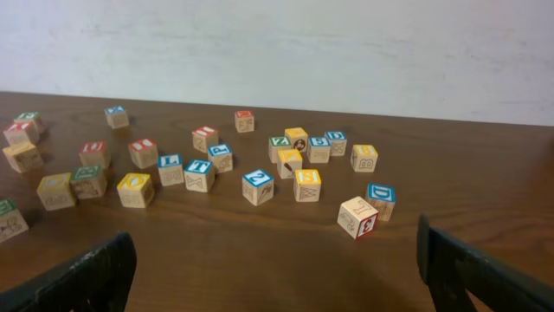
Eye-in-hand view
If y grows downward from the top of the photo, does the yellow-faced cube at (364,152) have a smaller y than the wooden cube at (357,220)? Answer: yes
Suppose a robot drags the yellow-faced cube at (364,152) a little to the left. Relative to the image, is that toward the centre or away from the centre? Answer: toward the centre
